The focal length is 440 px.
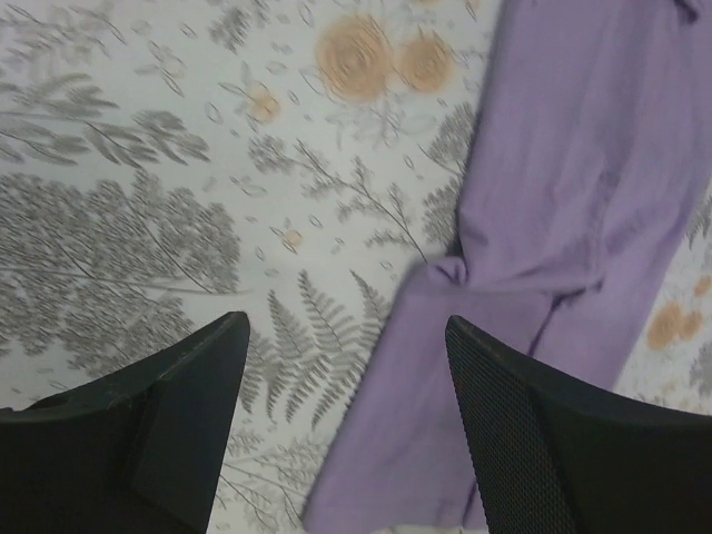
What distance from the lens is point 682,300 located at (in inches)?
15.32

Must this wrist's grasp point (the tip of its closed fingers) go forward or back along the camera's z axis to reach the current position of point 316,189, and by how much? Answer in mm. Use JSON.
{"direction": "forward", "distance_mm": 75}

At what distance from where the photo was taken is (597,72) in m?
0.27

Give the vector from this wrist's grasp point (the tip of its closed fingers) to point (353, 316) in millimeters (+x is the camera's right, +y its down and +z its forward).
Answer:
(5, 8, 105)

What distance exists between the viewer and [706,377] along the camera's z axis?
44.7 centimetres

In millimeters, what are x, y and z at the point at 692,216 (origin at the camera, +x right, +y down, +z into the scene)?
(288, -46, 359)

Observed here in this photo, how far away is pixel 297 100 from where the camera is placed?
20.8cm

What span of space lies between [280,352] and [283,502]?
0.344 feet

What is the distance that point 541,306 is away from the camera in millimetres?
316

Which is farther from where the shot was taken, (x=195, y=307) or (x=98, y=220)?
(x=195, y=307)

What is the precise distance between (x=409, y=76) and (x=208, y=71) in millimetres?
102

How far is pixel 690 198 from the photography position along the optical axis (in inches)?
13.81

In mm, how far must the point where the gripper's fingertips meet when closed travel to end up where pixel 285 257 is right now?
88

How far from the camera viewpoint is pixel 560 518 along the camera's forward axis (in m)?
0.07

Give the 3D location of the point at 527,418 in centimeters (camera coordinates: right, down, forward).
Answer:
(3.3, 2.7, 7.9)

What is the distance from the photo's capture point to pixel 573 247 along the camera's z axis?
1.011 ft

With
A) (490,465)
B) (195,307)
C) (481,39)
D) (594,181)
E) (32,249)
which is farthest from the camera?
(594,181)

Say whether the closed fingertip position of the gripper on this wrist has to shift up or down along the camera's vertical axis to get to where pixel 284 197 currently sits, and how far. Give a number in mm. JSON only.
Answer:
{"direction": "up", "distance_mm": 55}

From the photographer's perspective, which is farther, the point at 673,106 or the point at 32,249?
the point at 673,106

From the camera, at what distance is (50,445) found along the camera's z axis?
0.05 meters

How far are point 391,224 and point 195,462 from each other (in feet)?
0.57

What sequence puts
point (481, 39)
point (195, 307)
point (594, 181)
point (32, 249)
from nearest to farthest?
point (32, 249)
point (195, 307)
point (481, 39)
point (594, 181)

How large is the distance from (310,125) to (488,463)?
0.17m

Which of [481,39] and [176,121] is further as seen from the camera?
[481,39]

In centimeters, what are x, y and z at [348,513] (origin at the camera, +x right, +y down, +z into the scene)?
(0.1, 16.6, 29.8)

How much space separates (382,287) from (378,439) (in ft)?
0.35
